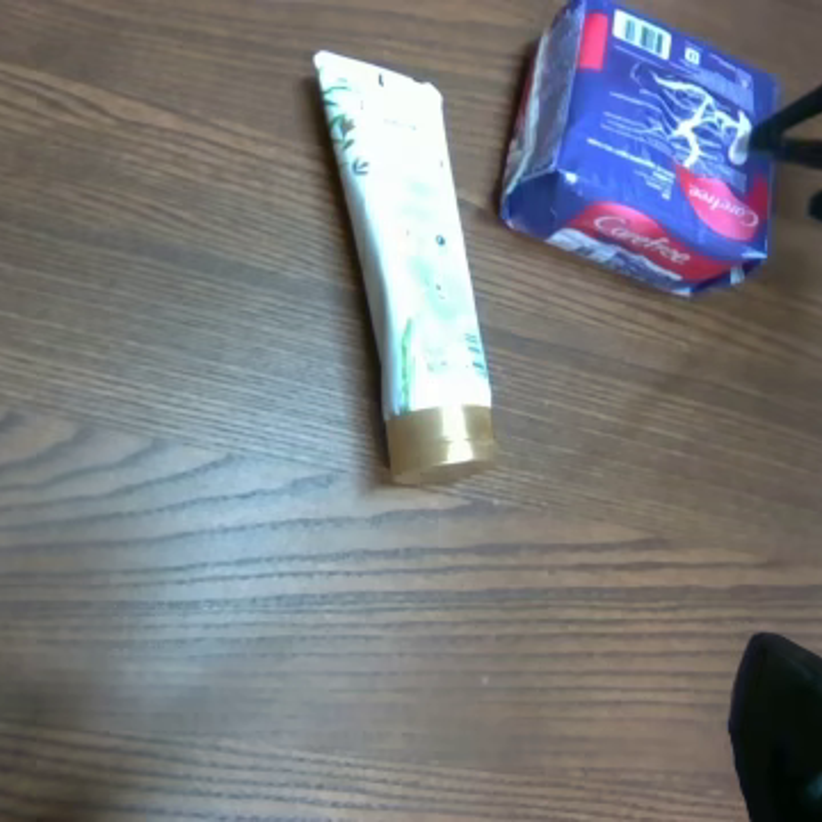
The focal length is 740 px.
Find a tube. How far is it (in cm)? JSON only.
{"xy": [382, 106], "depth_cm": 35.7}
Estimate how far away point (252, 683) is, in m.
0.315
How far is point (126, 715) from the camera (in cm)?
30.0
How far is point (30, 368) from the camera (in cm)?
31.8
